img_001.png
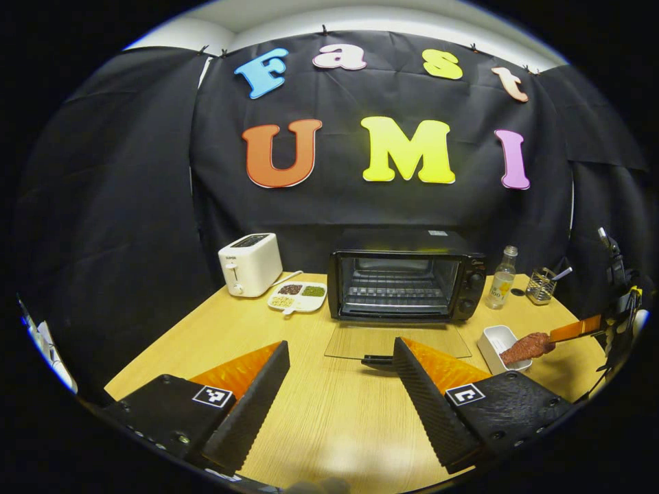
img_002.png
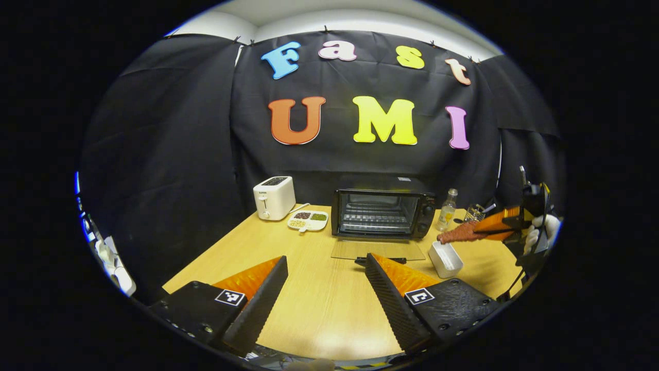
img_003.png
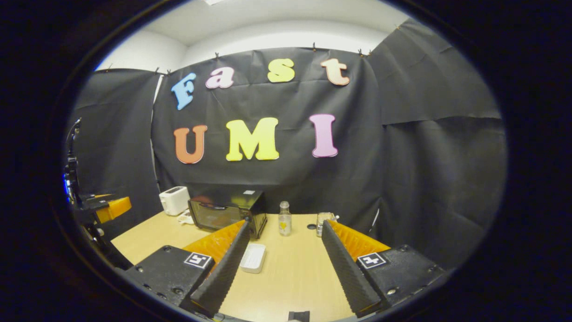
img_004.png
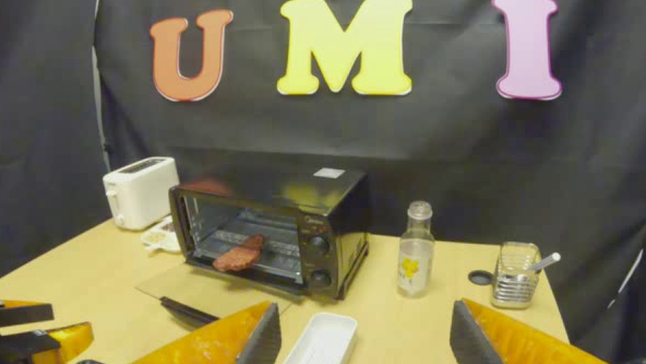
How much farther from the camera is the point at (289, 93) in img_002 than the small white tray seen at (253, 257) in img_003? 28.1 cm
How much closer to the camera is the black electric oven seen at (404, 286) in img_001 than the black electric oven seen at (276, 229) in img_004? 21.3 cm
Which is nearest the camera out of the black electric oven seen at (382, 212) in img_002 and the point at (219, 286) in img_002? The point at (219, 286) in img_002
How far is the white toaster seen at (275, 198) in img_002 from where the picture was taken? 58.9 cm
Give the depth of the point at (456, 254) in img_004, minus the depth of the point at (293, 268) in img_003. 33.4 cm
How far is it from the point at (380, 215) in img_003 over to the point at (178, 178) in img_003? 153.7 cm
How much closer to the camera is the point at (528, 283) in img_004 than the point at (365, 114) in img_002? 22.1 cm
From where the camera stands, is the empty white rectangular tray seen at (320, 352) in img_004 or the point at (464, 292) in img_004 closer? The empty white rectangular tray seen at (320, 352) in img_004
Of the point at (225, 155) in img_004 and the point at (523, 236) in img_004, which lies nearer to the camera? The point at (523, 236) in img_004
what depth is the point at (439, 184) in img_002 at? 72.8 cm
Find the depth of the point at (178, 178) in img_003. 92.5 cm
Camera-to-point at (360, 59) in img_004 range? 80.3 cm
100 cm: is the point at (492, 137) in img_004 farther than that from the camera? No
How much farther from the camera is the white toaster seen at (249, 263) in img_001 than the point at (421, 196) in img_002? 11.3 cm
